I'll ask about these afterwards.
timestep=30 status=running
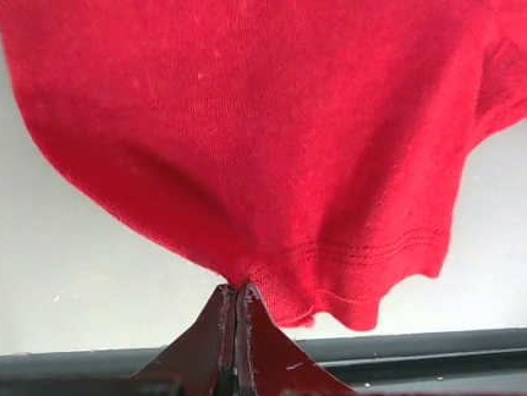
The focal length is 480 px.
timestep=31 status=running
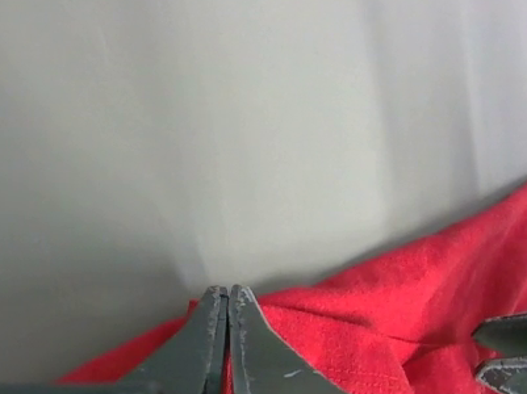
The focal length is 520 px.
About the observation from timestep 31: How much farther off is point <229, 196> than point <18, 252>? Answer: 4.5 centimeters.
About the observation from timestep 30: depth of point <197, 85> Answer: It's roughly 16.7 centimeters from the lens.
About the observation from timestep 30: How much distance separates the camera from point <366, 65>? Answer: Maybe 18.2 centimeters.
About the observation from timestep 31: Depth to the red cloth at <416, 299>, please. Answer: Roughly 22.5 centimeters from the viewpoint.
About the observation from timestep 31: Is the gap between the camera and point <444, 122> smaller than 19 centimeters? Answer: nope
